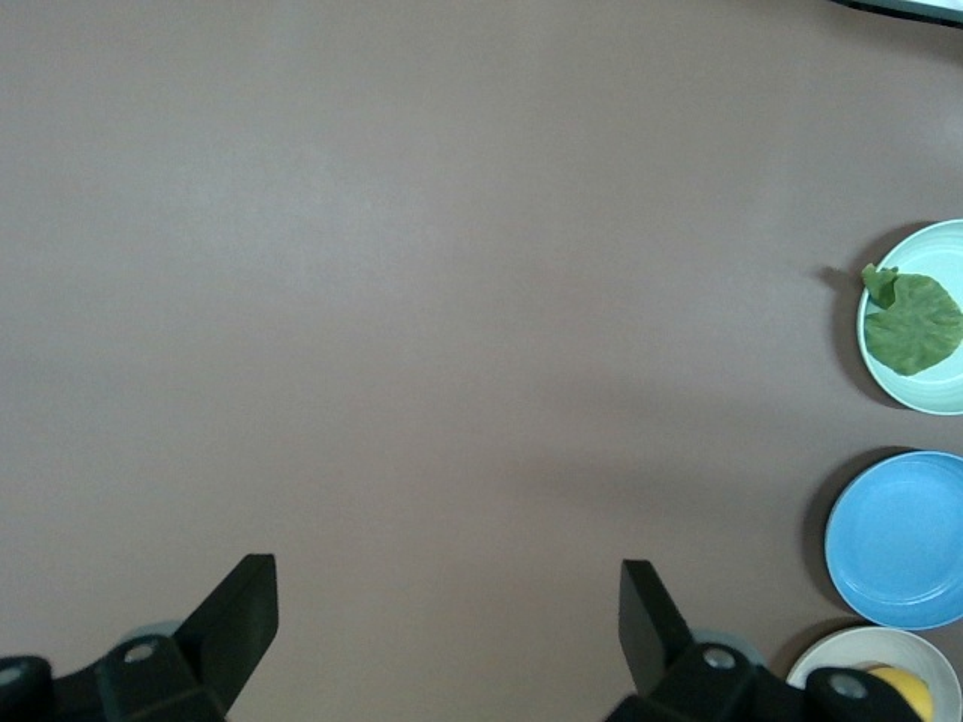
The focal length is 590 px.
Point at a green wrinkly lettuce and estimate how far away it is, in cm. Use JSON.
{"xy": [918, 327], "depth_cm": 59.7}
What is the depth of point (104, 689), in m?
0.096
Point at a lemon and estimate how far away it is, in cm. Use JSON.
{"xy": [918, 698], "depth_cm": 61.4}
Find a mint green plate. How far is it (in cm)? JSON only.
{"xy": [930, 251], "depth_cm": 59.2}
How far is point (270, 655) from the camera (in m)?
0.645
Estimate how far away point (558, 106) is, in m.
0.584
